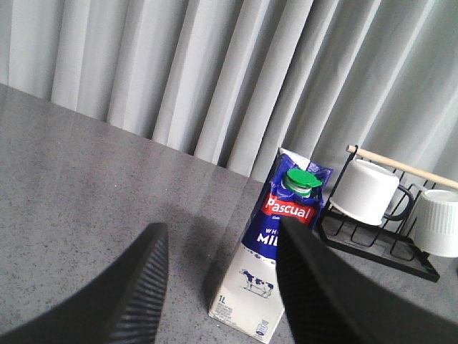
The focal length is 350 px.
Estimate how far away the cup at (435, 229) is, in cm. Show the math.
Physical size: about 11.2 cm
Edges: (435, 190), (435, 254)
Apparent size = 254 - 190 = 64 px
Distance = focal length * physical size / apparent size = 350 * 11.2 / 64 = 61.2 cm
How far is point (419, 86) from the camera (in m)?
0.718
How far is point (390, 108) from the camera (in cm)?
75.9
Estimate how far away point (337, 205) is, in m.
0.624
